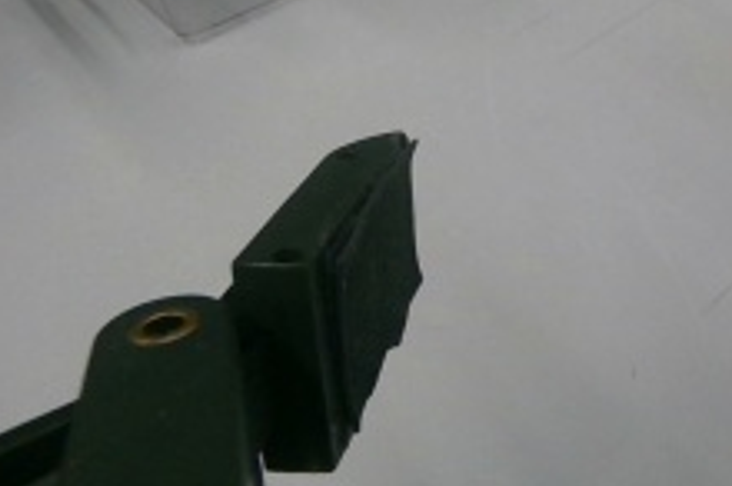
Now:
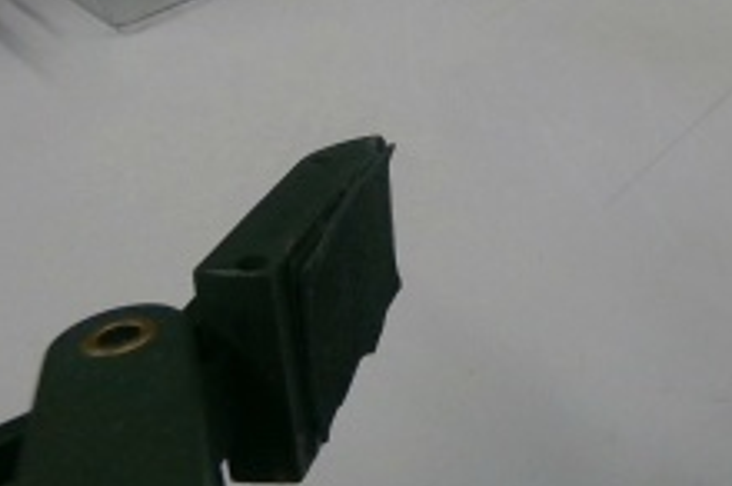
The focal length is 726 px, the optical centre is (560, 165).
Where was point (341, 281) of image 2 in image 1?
on the gripper
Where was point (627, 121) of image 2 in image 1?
[730, 198]
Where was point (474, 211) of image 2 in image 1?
[565, 301]
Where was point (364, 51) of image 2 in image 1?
[442, 84]
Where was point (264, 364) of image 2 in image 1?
on the gripper
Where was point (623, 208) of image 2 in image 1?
[729, 311]
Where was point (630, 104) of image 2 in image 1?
out of view
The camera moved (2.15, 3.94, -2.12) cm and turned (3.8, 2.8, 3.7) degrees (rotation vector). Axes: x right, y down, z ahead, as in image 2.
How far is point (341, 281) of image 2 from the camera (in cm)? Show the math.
Match in image 1: it moves with the camera, so can't triangulate
Depth by eye ≈ 8.0 cm
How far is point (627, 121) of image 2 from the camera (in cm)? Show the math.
Match in image 1: (730, 198)
Lens distortion: small
Corrected for the turn = (730, 198) rotated by (-3.8, -2.8, -3.7) degrees = (697, 236)
Disparity in y = 236 - 121 = 115 px
Pixels from centre = 236 - 165 = 71 px
Depth = (focal length · move down - pixels from centre · move ahead) / disparity = (726 · 3.94 - 71 · (-2.12)) / 115 = (2860.44 - (-150.52)) / 115 = 3010.96 / 115 = 26.2 cm
